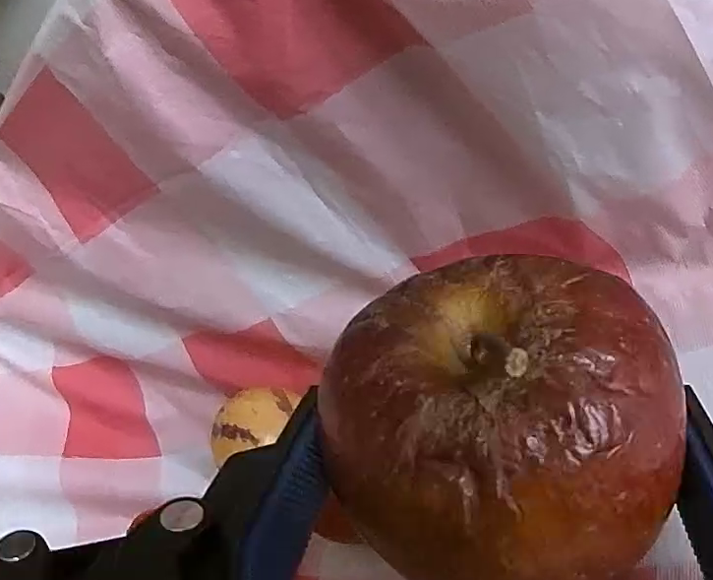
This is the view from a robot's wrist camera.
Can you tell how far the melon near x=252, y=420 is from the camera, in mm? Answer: I'd say 198 mm.
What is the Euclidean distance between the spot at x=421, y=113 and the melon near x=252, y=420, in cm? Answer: Close to 11.8 cm.
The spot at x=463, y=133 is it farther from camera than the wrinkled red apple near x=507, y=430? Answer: Yes
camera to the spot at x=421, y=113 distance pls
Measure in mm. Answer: It's roughly 130 mm from the lens.
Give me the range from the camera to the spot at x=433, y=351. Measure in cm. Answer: Estimated at 9.2 cm.
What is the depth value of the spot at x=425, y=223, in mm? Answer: Estimated at 160 mm.
